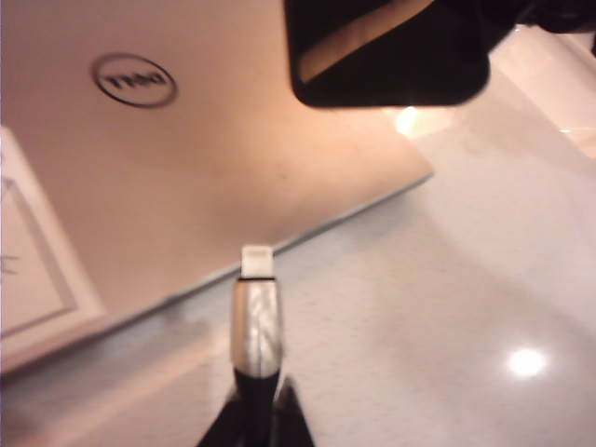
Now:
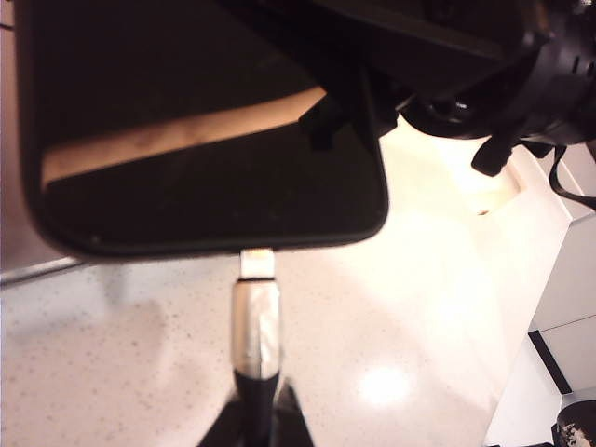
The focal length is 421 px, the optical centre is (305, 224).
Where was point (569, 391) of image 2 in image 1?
out of view
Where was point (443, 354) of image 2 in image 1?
[577, 306]
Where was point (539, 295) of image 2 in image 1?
out of view
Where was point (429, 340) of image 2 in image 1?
[558, 294]
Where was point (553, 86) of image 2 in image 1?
out of view
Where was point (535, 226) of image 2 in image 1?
out of view
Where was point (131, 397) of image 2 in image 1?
[291, 368]
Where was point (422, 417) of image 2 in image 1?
[563, 369]
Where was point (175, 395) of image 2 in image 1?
[324, 364]
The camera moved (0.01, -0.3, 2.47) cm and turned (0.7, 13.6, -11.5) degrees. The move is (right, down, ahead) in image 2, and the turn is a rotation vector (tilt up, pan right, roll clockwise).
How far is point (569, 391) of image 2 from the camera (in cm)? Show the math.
Match in image 1: out of view, so can't triangulate
Depth by eye ≈ 204.2 cm
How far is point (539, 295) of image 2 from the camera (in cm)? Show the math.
Match in image 1: out of view, so can't triangulate
Depth by eye ≈ 57.3 cm
